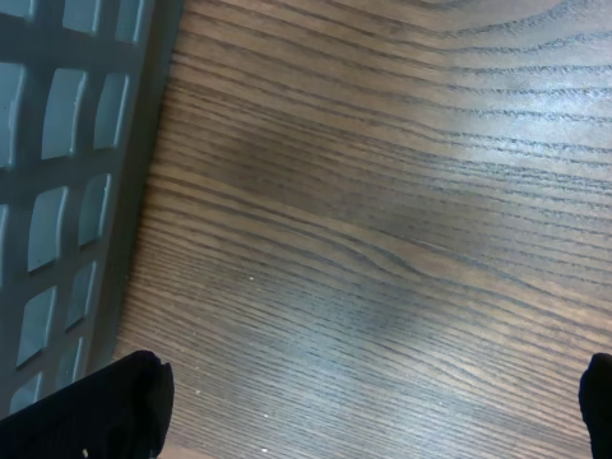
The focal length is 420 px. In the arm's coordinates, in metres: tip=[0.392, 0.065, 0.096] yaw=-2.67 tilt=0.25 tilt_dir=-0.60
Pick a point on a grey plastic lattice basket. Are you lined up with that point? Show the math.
Grey plastic lattice basket: at (61, 59)
Spot straight below the gripper: (387, 250)
Gap right in the image ≈ -0.081 m
Gap up in the image ≈ 0.073 m
Image right, in the arm's axes = (cos(yaw), sin(yaw)) = (cos(-2.67), sin(-2.67)) = (-0.891, -0.454)
Image up, in the arm's axes = (-sin(yaw), cos(yaw)) = (0.454, -0.891)
Move = gap right · image right + gap up · image up = -0.081 · (-0.891, -0.454) + 0.073 · (0.454, -0.891) = (0.105, -0.028) m
New position = tip + move = (0.392, 0.065) + (0.105, -0.028) = (0.497, 0.037) m
Length of the move = √(0.105² + (-0.028)²) = 0.109 m
Lined up (within 0.02 m)? 0.109 ≥ 0.02, so no
